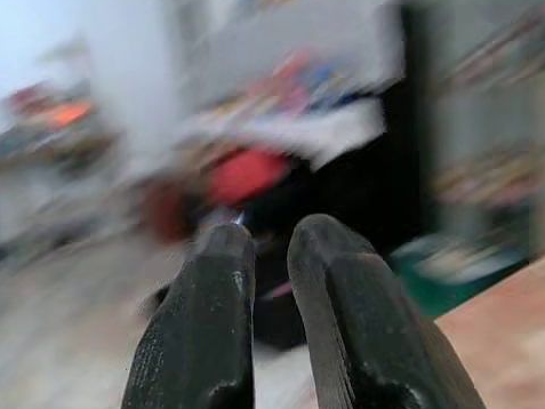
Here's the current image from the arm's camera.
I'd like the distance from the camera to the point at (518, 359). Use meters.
Its depth is about 0.380 meters.
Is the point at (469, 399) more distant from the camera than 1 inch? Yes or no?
Yes
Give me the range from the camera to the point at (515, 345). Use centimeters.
The point at (515, 345) sits about 39.7 centimeters away.
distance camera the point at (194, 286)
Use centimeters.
That's 7.0 centimeters.
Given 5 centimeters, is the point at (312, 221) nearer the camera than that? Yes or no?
No
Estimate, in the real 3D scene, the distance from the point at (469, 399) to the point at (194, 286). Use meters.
About 0.041 meters, straight-line.
